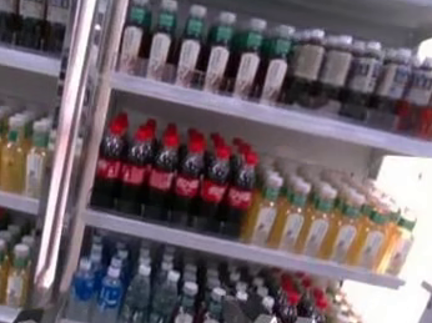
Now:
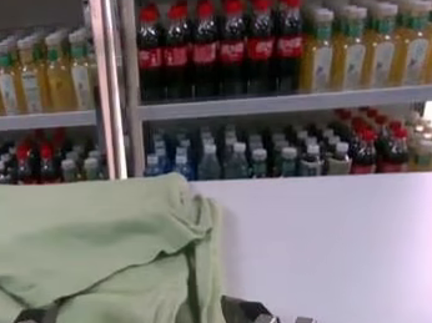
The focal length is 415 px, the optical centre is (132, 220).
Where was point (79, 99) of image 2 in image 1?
[27, 184]
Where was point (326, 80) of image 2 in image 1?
[265, 237]
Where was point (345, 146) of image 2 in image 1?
[271, 301]
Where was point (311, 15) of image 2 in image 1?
[263, 176]
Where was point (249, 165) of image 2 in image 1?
[178, 296]
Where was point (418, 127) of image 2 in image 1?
[337, 297]
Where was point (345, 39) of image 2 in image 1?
[288, 205]
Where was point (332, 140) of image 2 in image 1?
[261, 291]
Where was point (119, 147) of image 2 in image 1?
[53, 246]
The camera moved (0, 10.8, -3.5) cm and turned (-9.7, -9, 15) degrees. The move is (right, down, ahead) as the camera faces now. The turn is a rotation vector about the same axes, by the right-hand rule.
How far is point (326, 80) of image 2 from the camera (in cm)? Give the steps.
Match in image 1: (265, 237)
Lens distortion: small
Without the rotation = (265, 237) rotated by (9.7, 9, -15) degrees = (334, 119)
Shift in y = 119 - 80 = 39 px
Pixels from centre = 119 - 220 = -101 px
Depth = (focal length × move down - pixels from centre × move ahead) / shift = (415 × 10.8 - (-101) × (-3.5)) / 39 = (4482 - 353.5) / 39 = 4128.5 / 39 = 105.9 cm
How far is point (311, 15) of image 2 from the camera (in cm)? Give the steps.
Match in image 1: (263, 176)
Lens distortion: small
Without the rotation = (263, 176) rotated by (9.7, 9, -15) degrees = (318, 53)
Shift in y = 53 - 15 = 38 px
Pixels from centre = 53 - 220 = -167 px
Depth = (focal length × move down - pixels from centre × move ahead) / shift = (415 × 10.8 - (-167) × (-3.5)) / 38 = (4482 - 584.5) / 38 = 3897.5 / 38 = 102.6 cm
